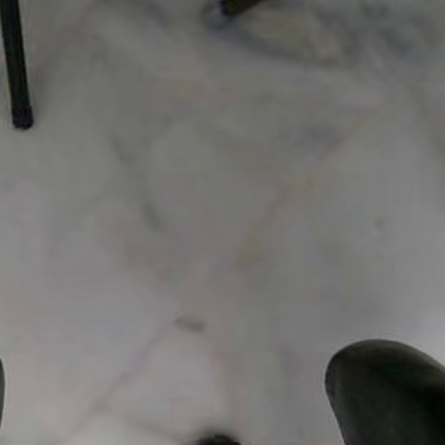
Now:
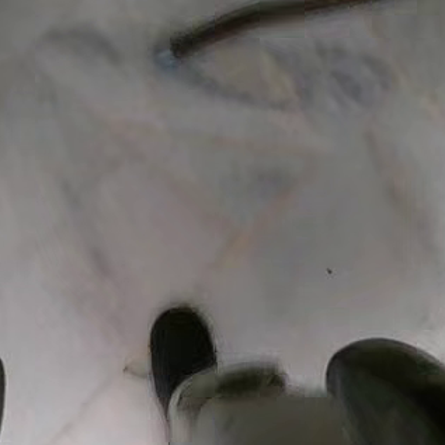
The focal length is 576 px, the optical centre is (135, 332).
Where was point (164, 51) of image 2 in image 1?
[213, 10]
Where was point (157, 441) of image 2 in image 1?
[210, 392]
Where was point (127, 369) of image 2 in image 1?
[179, 322]
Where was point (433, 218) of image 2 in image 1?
out of view
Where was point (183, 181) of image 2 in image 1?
[232, 138]
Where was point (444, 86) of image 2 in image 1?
out of view
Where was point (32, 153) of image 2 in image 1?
[86, 113]
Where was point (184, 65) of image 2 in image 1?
[233, 25]
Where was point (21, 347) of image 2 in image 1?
[75, 301]
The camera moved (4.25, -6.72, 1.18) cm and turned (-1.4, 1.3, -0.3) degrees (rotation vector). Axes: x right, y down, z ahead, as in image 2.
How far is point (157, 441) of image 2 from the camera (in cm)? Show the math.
Match in image 1: (210, 392)
Lens distortion: small
Without the rotation = (210, 392) rotated by (1.4, -1.3, 0.3) degrees = (196, 378)
Shift in y = 378 - 441 = -63 px
Pixels from centre = 378 - 332 = 46 px
Depth = (focal length · move down - pixels from centre · move ahead) / shift = (576 · (-6.72) - 46 · 1.18) / (-63) = (-3870.72 - 54.28) / (-63) = -3925 / (-63) = 62.3 cm
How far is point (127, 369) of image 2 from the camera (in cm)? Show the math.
Match in image 1: (179, 322)
Lens distortion: small
Without the rotation = (179, 322) rotated by (1.4, -1.3, 0.3) degrees = (166, 308)
Shift in y = 308 - 369 = -61 px
Pixels from centre = 308 - 332 = -24 px
Depth = (focal length · move down - pixels from centre · move ahead) / shift = (576 · (-6.72) - (-24) · 1.18) / (-61) = (-3870.72 - (-28.32)) / (-61) = -3842.4 / (-61) = 63.0 cm
